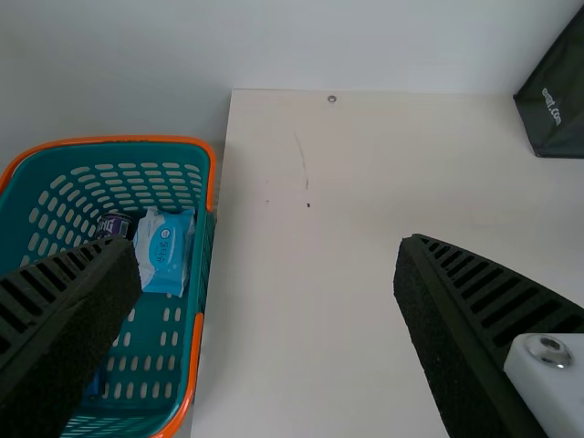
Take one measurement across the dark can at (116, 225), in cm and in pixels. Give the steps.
True span ≈ 5.2 cm
Edge pixels: (98, 225), (130, 225)
Apparent span = 130 - 98 = 32 px
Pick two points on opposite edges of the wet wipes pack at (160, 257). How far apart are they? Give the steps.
True span ≈ 13.2 cm
Edge pixels: (157, 292), (166, 213)
Apparent span = sqrt((166 - 157)^2 + (292 - 213)^2) = 80 px
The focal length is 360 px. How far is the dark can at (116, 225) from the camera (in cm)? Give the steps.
Depth = focal length * true span / apparent span = 360 * 5.2 / 32 = 58.5 cm
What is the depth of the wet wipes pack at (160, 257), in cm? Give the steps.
Depth = focal length * true span / apparent span = 360 * 13.2 / 80 = 59.4 cm
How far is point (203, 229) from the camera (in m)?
0.420
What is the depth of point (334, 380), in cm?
40.0
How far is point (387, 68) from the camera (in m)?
0.565
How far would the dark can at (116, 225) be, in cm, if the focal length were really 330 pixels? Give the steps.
Depth = focal length * true span / apparent span = 330 * 5.2 / 32 = 53.6 cm
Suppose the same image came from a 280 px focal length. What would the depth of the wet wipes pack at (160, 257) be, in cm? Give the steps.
Depth = focal length * true span / apparent span = 280 * 13.2 / 80 = 46.2 cm
